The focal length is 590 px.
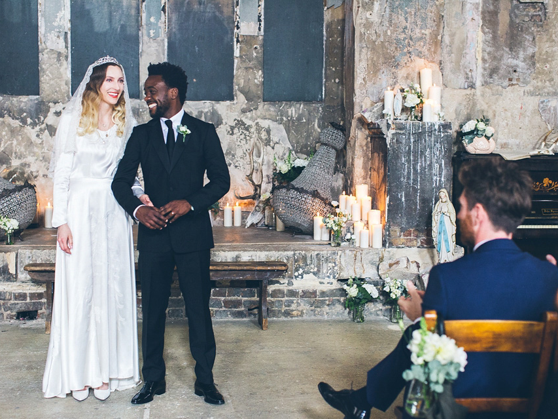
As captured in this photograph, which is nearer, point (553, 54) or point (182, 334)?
point (182, 334)

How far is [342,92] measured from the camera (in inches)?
267

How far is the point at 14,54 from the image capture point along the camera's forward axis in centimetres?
645

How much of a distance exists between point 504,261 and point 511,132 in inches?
178

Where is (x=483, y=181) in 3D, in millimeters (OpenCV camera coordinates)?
(692, -97, 1997)

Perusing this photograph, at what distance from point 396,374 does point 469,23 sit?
14.4 feet

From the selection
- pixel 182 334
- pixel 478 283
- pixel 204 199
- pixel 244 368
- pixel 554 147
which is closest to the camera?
pixel 478 283

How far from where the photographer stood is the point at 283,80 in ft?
22.2

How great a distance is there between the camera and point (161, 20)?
21.7 ft

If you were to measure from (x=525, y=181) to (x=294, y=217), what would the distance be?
3.83 meters

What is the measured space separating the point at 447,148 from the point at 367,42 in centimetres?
125

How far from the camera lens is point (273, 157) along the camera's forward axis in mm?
6858

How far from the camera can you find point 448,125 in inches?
206

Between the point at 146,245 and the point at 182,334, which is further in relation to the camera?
the point at 182,334

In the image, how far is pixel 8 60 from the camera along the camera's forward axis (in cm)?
644

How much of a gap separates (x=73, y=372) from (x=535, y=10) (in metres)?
5.47

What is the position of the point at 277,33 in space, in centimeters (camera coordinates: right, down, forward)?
(-2, -198, 669)

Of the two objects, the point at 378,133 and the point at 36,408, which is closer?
the point at 36,408

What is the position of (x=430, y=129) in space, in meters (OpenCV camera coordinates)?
(1.35, -0.71, 5.24)

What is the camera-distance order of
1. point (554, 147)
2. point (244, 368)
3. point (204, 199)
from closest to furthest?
1. point (204, 199)
2. point (244, 368)
3. point (554, 147)

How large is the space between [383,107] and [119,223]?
3001 mm

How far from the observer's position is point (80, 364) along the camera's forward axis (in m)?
3.39

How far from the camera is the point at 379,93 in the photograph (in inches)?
220
